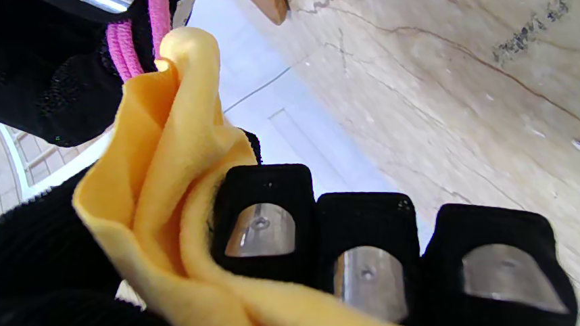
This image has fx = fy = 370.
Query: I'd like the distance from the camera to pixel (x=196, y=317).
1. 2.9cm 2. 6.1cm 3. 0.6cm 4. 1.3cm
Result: 2
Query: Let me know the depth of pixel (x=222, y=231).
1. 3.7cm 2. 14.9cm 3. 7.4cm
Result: 3
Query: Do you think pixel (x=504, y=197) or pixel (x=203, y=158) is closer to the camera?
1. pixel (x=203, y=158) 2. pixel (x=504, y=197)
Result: 1
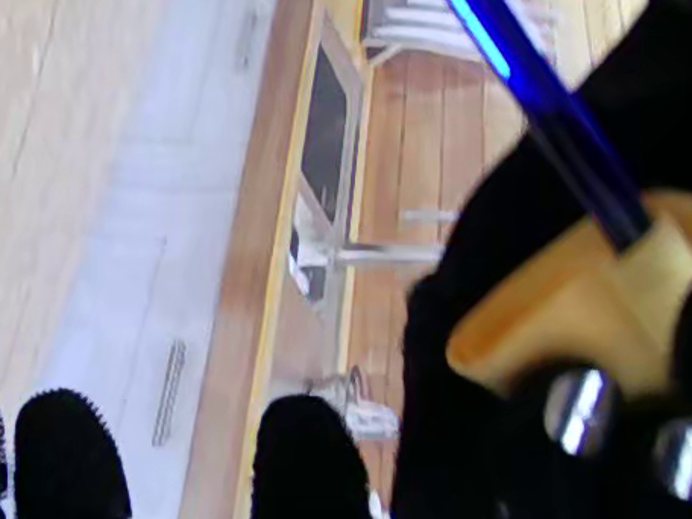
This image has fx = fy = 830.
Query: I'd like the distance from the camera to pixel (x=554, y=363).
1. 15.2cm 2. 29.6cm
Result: 1
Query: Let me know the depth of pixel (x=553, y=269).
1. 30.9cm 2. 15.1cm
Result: 2
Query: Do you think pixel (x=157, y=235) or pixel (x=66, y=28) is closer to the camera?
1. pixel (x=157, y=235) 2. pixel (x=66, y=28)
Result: 2
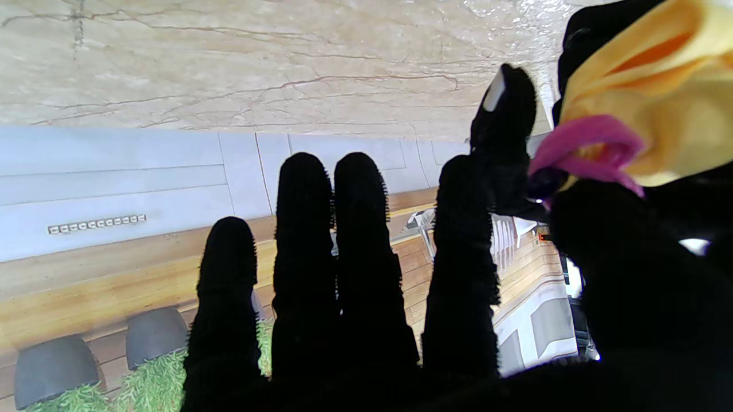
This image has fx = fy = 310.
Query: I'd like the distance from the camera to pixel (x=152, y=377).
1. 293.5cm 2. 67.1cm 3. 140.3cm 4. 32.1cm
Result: 4
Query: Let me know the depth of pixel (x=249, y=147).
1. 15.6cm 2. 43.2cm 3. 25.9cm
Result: 2
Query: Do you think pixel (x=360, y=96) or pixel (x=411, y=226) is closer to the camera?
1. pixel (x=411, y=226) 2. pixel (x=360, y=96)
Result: 2
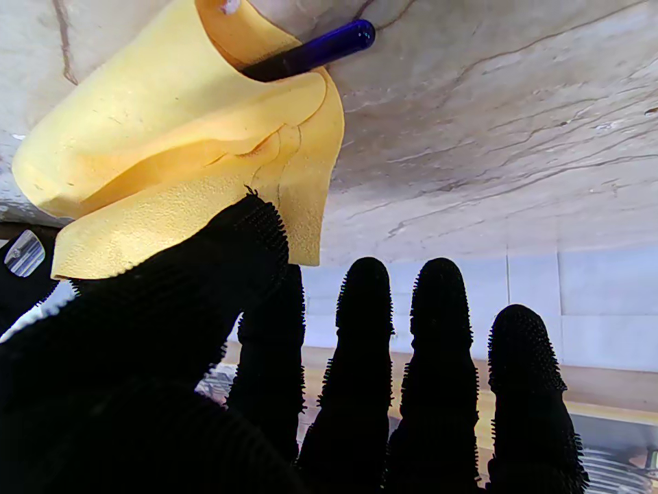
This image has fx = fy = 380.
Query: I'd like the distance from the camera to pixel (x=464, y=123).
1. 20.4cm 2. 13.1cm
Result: 2
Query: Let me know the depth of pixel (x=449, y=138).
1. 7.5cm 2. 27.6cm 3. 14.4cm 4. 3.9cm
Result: 3
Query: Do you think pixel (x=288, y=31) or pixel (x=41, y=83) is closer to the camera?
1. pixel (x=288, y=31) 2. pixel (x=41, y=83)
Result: 1
